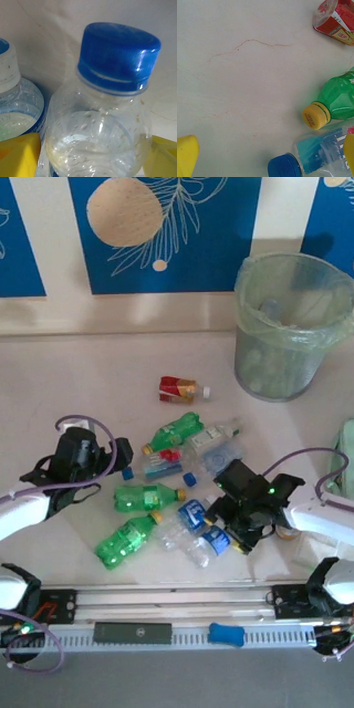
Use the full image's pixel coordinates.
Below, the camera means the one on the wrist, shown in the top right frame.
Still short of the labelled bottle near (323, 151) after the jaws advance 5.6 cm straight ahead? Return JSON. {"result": false}
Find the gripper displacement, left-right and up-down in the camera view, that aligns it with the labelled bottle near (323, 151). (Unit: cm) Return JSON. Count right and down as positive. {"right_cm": 5, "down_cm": 5}
